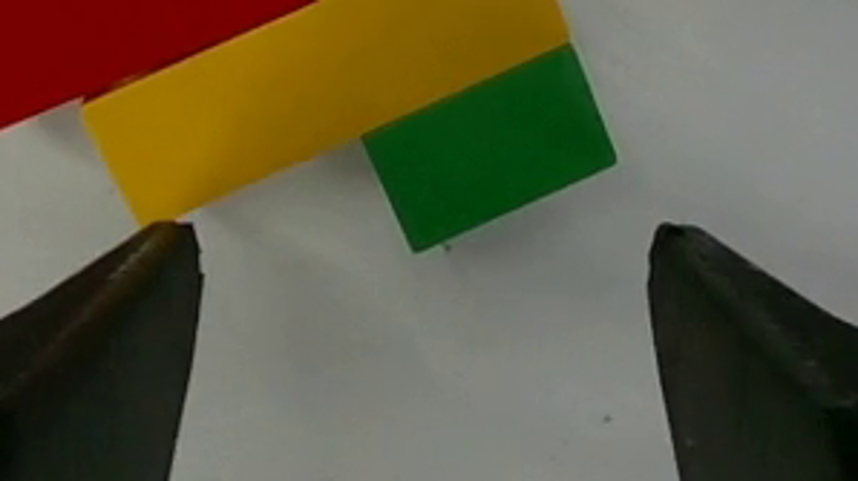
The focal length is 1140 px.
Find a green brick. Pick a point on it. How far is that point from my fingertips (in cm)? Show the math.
Where the fingertips would meet: at (419, 246), depth ≈ 14.9 cm
Green brick: at (516, 136), depth ≈ 15.5 cm
Ahead = object depth - fingertip depth = 15.5 - 14.9 = 0.6 cm
Right of the fingertips ≈ 1.3 cm
Down from the fingertips ≈ -1.4 cm
Distance = √(ahead² + right² + down²) = √(0.6² + 1.3² + (-1.4)²) = 2.0 cm
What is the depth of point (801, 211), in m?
0.200
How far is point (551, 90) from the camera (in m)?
0.153
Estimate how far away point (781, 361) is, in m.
0.095
